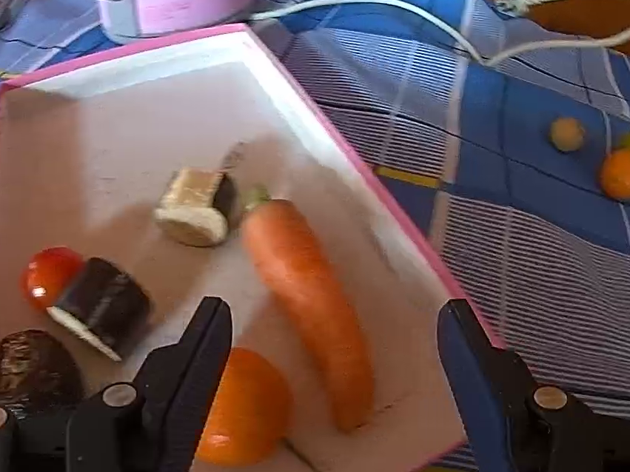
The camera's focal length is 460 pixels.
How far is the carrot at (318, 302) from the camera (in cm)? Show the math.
Real span ~ 2.5 cm
Edge pixels: (286, 319), (344, 290)
Span in pixels = sqrt((344 - 286)**2 + (319 - 290)**2) = 65 px
Depth = focal length * real span / span in pixels = 460 * 2.5 / 65 = 17.7 cm
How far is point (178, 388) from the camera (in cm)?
7.8
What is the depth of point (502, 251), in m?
0.23
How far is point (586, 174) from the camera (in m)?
0.29
